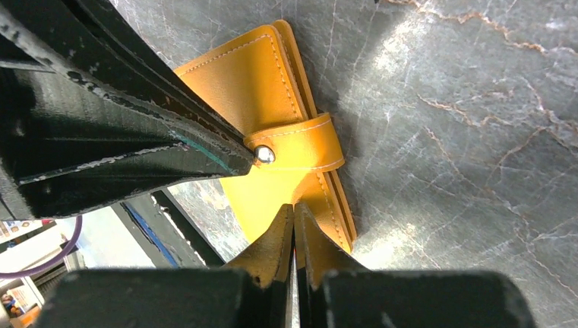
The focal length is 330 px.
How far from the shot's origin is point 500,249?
0.365ft

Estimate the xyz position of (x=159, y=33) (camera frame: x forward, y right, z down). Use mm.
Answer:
(196, -76, -77)

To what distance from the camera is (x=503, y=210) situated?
0.346 ft

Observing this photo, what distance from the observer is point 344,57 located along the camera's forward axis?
123 millimetres

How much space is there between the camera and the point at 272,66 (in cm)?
12.7

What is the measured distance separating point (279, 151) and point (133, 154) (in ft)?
0.178

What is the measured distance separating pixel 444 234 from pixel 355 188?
0.040 meters

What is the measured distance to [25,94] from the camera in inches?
3.56

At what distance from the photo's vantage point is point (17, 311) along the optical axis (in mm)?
2689

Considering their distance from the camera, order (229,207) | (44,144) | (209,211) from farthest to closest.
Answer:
(209,211) → (229,207) → (44,144)

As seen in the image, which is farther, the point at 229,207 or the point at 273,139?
the point at 229,207

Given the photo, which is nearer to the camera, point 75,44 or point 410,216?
point 75,44

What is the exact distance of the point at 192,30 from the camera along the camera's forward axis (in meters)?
0.175

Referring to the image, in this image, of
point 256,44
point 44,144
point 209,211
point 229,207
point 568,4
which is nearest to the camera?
point 568,4

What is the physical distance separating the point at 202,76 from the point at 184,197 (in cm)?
13.8

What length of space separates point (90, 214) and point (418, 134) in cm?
51.9

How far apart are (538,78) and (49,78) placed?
131 millimetres

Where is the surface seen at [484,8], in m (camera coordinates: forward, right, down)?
(0.089, 0.054, -0.043)

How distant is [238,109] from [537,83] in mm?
107

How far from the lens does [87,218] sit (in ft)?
1.694

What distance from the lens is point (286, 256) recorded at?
87 millimetres

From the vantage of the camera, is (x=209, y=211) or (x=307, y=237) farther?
(x=209, y=211)

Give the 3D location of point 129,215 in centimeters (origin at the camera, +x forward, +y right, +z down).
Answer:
(36.1, -17.4, 5.7)
